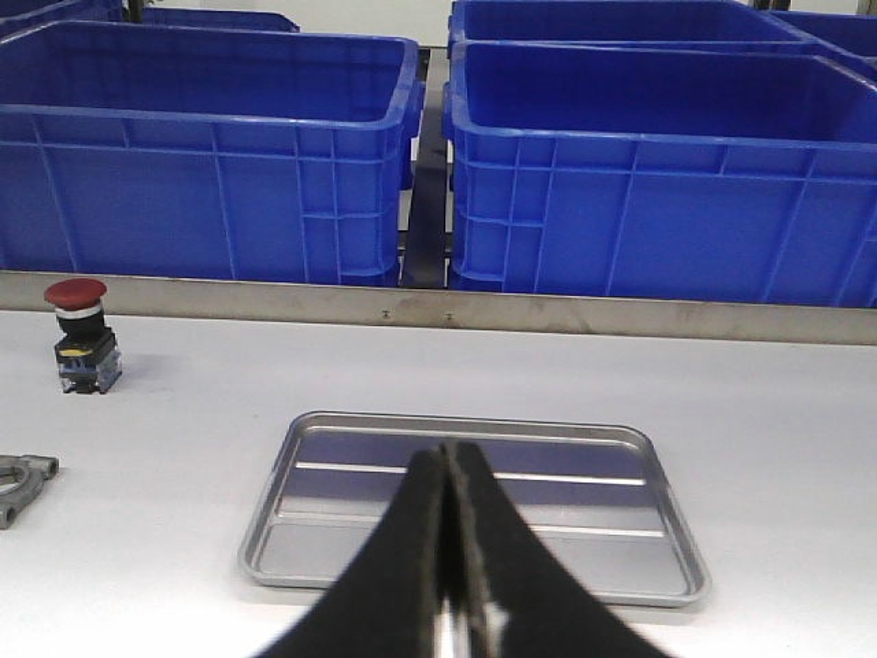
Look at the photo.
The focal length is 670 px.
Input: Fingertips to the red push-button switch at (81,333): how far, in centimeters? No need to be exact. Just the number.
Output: 43
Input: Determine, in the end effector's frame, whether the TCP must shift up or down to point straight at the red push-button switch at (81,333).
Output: down
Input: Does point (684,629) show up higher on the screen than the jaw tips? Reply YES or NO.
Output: NO.
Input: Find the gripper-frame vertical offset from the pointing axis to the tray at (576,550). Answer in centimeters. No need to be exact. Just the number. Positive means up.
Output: -18
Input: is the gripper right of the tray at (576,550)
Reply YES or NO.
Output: NO.
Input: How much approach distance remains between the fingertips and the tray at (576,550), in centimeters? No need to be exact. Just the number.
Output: 20
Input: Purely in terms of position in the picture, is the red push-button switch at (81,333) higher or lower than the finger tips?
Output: Higher.
